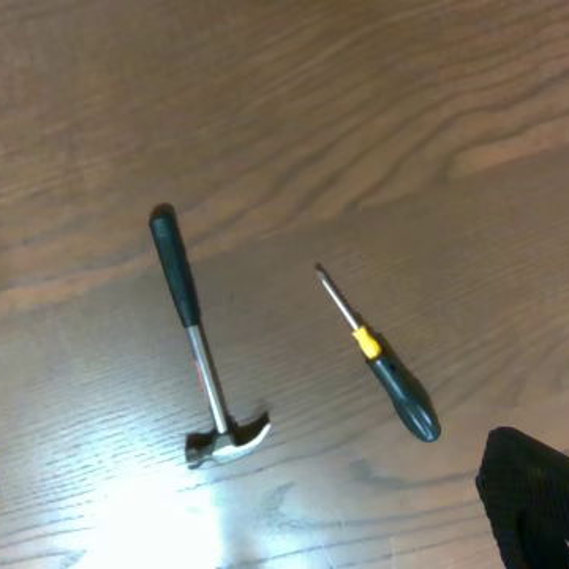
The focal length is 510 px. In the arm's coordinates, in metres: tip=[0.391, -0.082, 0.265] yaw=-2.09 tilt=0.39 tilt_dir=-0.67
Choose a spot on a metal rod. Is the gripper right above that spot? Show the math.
Metal rod: pixel (198, 342)
Spot straight below the gripper: (209, 315)
Offset right in the picture ~ -0.007 m
Offset up in the picture ~ -0.019 m
Picture right, in the arm's axes = (cos(yaw), sin(yaw)) = (cos(-2.09), sin(-2.09)) = (-0.496, -0.868)
Picture up, in the arm's axes = (-sin(yaw), cos(yaw)) = (0.868, -0.496)
Move = offset right * picture right + offset up * picture up = -0.007 * (-0.496, -0.868) + (-0.019) * (0.868, -0.496) = (-0.013, 0.015) m
New position = tip + move = (0.391, -0.082) + (-0.013, 0.015) = (0.378, -0.067) m
Length of the move = sqrt((-0.013)**2 + 0.015**2) = 0.01985 m
Lined up (within 0.02 m)? 0.01985 < 0.02, so yes
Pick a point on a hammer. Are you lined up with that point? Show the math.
Hammer: pixel (220, 444)
Spot straight below the gripper: (209, 315)
Offset right in the picture ~ 0.008 m
Offset up in the picture ~ -0.095 m
Picture right, in the arm's axes = (cos(yaw), sin(yaw)) = (cos(-2.09), sin(-2.09)) = (-0.496, -0.868)
Picture up, in the arm's axes = (-sin(yaw), cos(yaw)) = (0.868, -0.496)
Move = offset right * picture right + offset up * picture up = 0.008 * (-0.496, -0.868) + (-0.095) * (0.868, -0.496) = (-0.086, 0.040) m
New position = tip + move = (0.391, -0.082) + (-0.086, 0.040) = (0.305, -0.042) m
Length of the move = sqrt((-0.086)**2 + 0.040**2) = 0.095 m
Lined up (within 0.02 m)? 0.095 >= 0.02, so no
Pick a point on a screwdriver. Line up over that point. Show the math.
Screwdriver: pixel (405, 392)
Spot straight below the gripper: (209, 315)
Offset right in the picture ~ 0.141 m
Offset up in the picture ~ -0.055 m
Picture right, in the arm's axes = (cos(yaw), sin(yaw)) = (cos(-2.09), sin(-2.09)) = (-0.496, -0.868)
Picture up, in the arm's axes = (-sin(yaw), cos(yaw)) = (0.868, -0.496)
Move = offset right * picture right + offset up * picture up = 0.141 * (-0.496, -0.868) + (-0.055) * (0.868, -0.496) = (-0.118, -0.095) m
New position = tip + move = (0.391, -0.082) + (-0.118, -0.095) = (0.273, -0.177) m
Length of the move = sqrt((-0.118)**2 + (-0.095)**2) = 0.151 m
Lined up before the move (within 0.02 m)? 0.151 >= 0.02, so no
